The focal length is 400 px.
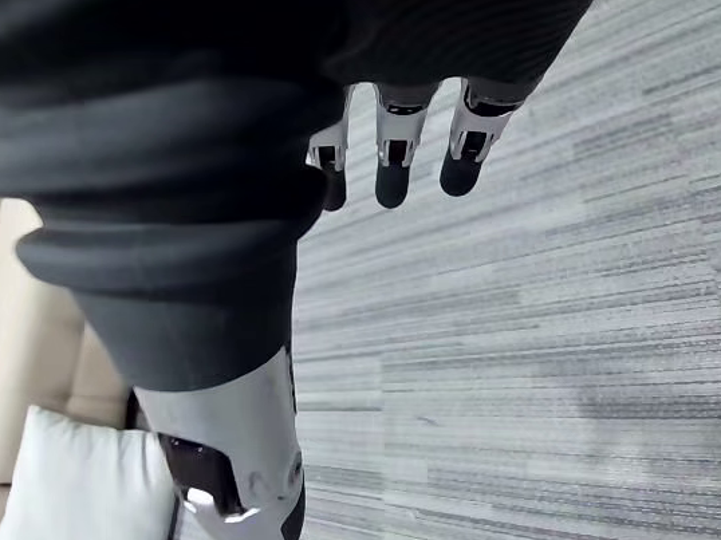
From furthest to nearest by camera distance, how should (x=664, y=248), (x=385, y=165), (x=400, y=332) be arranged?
(x=400, y=332) > (x=664, y=248) > (x=385, y=165)

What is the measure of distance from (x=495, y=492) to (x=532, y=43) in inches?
23.80

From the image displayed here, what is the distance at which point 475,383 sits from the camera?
0.606 meters

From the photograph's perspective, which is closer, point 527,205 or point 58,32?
point 58,32

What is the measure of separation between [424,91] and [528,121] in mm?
619

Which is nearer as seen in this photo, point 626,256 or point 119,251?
point 119,251

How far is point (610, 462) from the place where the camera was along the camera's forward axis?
49.0 centimetres

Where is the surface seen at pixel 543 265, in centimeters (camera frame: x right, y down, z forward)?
(25.8, -0.5, 59.5)

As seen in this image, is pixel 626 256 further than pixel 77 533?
No

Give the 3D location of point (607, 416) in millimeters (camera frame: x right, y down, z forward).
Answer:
(297, 177, 505)

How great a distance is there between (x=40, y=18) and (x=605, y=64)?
74.4 centimetres

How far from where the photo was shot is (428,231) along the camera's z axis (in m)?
0.731

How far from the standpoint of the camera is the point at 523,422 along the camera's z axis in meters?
0.555

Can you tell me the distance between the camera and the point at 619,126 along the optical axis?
0.584 meters

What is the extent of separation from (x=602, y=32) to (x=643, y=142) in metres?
0.197

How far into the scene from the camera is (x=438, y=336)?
2.178 feet

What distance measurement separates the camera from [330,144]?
141 mm

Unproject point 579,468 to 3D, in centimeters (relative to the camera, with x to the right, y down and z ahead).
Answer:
(26.6, 24.3, 50.5)

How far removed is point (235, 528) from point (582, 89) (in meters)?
0.724

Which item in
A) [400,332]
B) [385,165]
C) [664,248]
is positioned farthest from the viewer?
[400,332]

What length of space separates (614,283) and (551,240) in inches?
3.87

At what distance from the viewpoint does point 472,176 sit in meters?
0.177

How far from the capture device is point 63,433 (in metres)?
0.912
